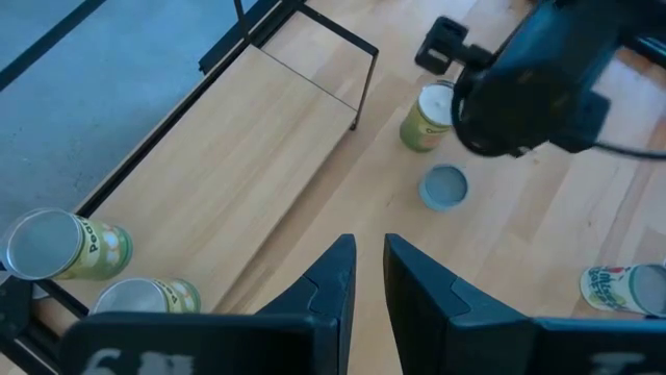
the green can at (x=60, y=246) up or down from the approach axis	down
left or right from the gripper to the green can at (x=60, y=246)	left
